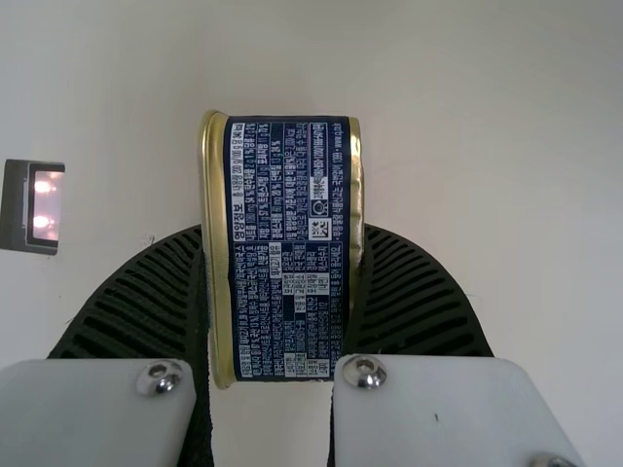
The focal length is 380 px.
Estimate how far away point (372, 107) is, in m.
0.206
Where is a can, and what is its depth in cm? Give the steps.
Position in the image: (282, 177)
Endpoints: (279, 116), (289, 380)
Size in the image = √((289 − 279)² + (380 − 116)²) = 264 px
Actual size ≈ 8.1 cm
Distance = focal length × actual size / size in the image = 380 × 8.1 / 264 = 11.7 cm
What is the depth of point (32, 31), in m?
0.252
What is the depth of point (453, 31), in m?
0.200
